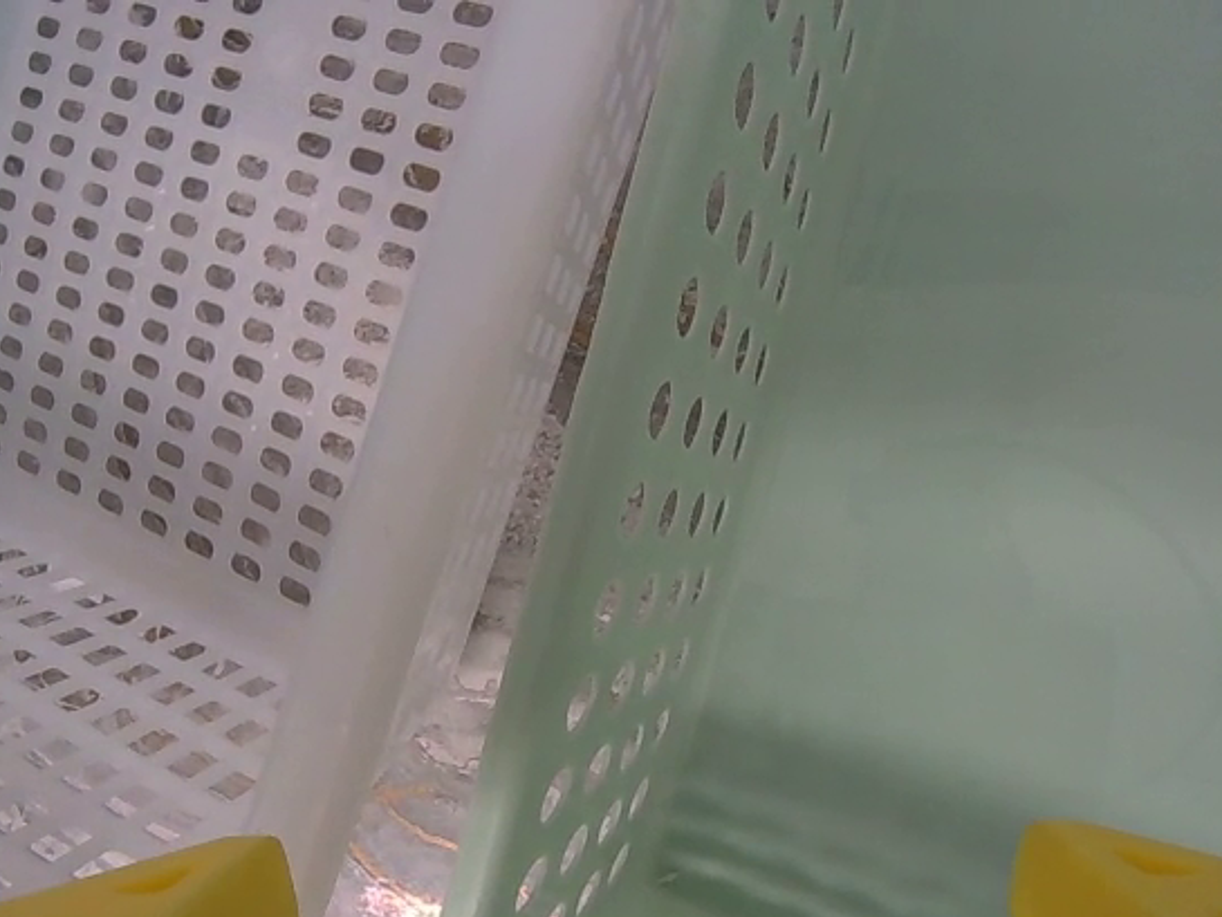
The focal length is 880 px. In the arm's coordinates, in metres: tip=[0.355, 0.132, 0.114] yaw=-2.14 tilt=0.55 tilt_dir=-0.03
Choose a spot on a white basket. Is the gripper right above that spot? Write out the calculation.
White basket: pixel (243, 241)
Where the gripper would land: (787, 714)
Gap right in the image ≈ -0.132 m
Gap up in the image ≈ 0.116 m
Image right, in the arm's axes = (cos(yaw), sin(yaw)) = (cos(-2.14), sin(-2.14)) = (-0.539, -0.842)
Image up, in the arm's axes = (-sin(yaw), cos(yaw)) = (0.842, -0.539)
Move = gap right × image right + gap up × image up = -0.132 × (-0.539, -0.842) + 0.116 × (0.842, -0.539) = (0.169, 0.049) m
Goal = tip + move = (0.355, 0.132) + (0.169, 0.049) = (0.524, 0.181) m
Distance to move = √(0.169² + 0.049²) = 0.176 m
Lined up (within 0.02 m)? 0.176 ≥ 0.02, so no
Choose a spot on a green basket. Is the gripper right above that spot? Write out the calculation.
Green basket: pixel (956, 521)
Where the gripper would land: (787, 714)
Gap right in the image ≈ 0.035 m
Gap up in the image ≈ 0.039 m
Image right, in the arm's axes = (cos(yaw), sin(yaw)) = (cos(-2.14), sin(-2.14)) = (-0.539, -0.842)
Image up, in the arm's axes = (-sin(yaw), cos(yaw)) = (0.842, -0.539)
Move = gap right × image right + gap up × image up = 0.035 × (-0.539, -0.842) + 0.039 × (0.842, -0.539) = (0.014, -0.050) m
Goal = tip + move = (0.355, 0.132) + (0.014, -0.050) = (0.369, 0.082) m
Distance to move = √(0.014² + (-0.050)²) = 0.052 m
Lined up (within 0.02 m)? 0.052 ≥ 0.02, so no
